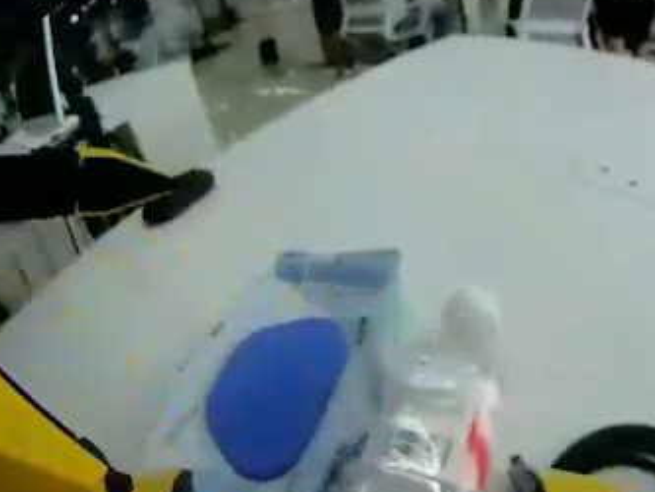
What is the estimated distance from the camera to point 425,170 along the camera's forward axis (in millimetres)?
404

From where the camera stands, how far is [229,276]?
0.343 m

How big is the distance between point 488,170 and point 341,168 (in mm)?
156

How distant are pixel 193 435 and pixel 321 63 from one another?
4.175 m

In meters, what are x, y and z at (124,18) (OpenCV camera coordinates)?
(-2.412, -2.750, 4.010)

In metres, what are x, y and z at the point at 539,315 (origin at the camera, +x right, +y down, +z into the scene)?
(0.133, 0.042, 0.235)

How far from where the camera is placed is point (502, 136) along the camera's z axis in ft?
1.413

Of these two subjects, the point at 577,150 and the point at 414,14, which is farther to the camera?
the point at 414,14

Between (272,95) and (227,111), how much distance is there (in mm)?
436

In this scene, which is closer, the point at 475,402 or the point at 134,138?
the point at 475,402

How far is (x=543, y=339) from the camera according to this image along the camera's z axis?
221mm

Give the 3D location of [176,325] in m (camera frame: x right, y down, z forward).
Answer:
(-0.121, 0.061, 0.312)

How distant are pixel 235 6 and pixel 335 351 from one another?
5118 millimetres

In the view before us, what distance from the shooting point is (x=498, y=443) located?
18.0cm

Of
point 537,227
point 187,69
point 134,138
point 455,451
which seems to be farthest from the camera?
point 187,69

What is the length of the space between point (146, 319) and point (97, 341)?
0.054m

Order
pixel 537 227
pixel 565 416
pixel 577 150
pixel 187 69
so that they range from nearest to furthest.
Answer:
pixel 565 416, pixel 537 227, pixel 577 150, pixel 187 69

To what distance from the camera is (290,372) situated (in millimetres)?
237

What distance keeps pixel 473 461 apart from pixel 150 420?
20.8cm

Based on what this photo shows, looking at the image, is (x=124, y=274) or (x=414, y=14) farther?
(x=414, y=14)

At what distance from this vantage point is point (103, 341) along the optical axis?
12.59 inches

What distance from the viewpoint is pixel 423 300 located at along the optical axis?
270mm

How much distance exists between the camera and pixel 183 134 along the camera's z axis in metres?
1.884
